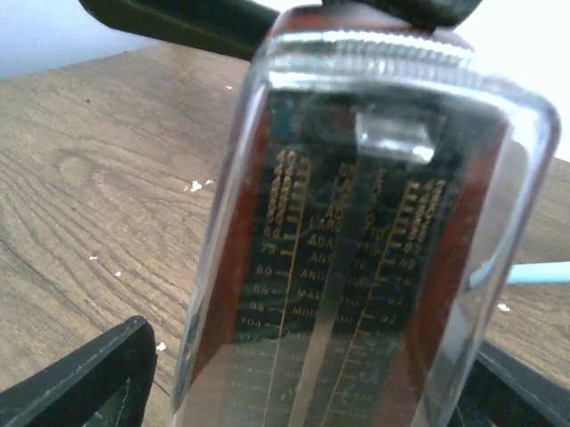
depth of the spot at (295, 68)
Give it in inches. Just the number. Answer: 1.7
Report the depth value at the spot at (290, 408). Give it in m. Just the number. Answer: 0.077
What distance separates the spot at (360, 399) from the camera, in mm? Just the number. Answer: 73
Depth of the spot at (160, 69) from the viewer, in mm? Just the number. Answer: 548
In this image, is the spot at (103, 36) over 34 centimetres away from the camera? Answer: yes
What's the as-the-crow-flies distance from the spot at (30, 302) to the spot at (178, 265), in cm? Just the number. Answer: 9.6
